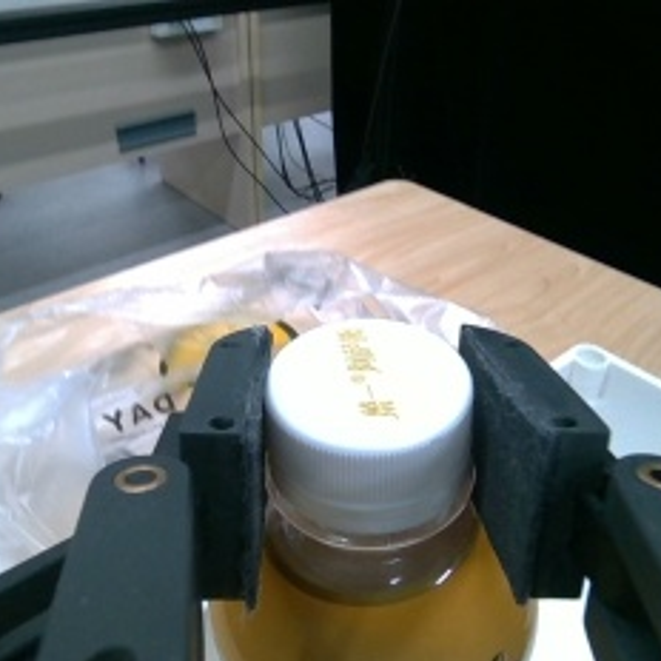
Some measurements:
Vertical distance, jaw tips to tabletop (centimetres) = 20
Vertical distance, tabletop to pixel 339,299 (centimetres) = 7
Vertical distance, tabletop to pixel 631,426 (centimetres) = 5
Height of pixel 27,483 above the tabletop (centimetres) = 7
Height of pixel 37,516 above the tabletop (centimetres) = 7
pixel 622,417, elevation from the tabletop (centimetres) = 5
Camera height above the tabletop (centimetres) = 28
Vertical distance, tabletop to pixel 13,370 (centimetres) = 6
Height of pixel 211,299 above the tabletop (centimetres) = 7
